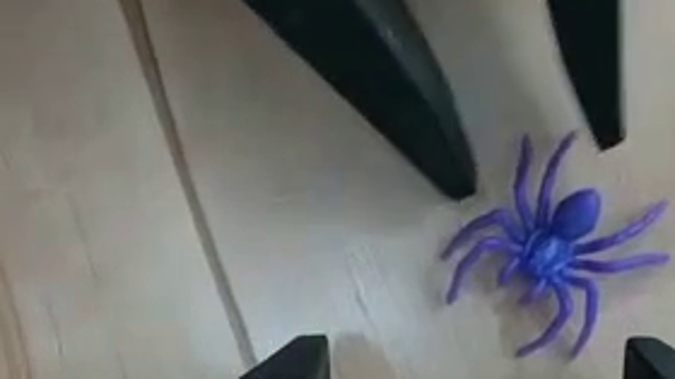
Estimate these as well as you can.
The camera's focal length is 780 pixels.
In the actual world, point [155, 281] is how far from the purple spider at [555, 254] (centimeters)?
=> Looks like 6.2 centimeters.
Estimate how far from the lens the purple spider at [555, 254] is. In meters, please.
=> It's about 0.115 meters away.
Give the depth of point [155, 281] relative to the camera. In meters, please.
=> That's 0.125 meters.
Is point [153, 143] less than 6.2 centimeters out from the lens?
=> no
